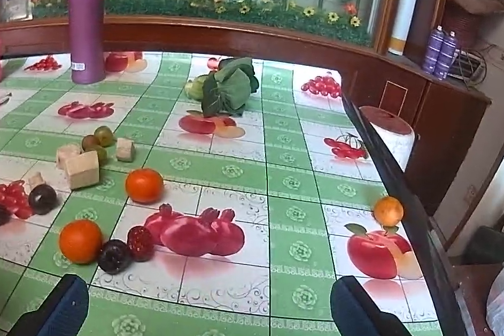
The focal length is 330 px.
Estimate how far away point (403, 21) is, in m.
1.190
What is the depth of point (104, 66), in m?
0.552
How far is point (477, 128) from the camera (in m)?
1.142
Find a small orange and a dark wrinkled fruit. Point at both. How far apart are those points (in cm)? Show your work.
Small orange: pixel (80, 241), depth ≈ 22.9 cm
Dark wrinkled fruit: pixel (116, 256), depth ≈ 23.2 cm
Difference across the image ≈ 2.9 cm
Depth difference = 23.2 - 22.9 = 0.3 cm
Total distance = √(difference across the image² + depth difference²) = √(2.9² + 0.3²) = 2.9 cm
